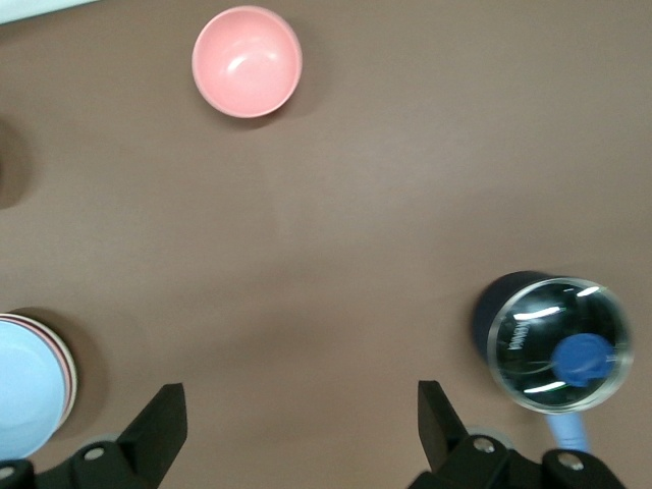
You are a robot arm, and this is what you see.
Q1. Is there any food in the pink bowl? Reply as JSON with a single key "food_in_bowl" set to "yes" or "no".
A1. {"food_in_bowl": "no"}

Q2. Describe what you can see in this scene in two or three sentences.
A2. A plain brownish surface holds a few pieces of kitchenware, seen from above. There is a pink bowl, a stack of round dishes with a light blue one on top, and a dark round container with a clear lid and a blue knob. Two black gripper fingers reach in from the bottom edge.

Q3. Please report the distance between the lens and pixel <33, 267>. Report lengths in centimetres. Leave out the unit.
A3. 59.1

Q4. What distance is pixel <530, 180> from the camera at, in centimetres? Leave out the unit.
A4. 56.5

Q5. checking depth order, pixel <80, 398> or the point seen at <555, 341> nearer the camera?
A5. point seen at <555, 341>

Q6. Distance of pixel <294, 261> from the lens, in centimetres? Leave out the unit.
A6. 57.9

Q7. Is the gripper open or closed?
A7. The gripper is open.

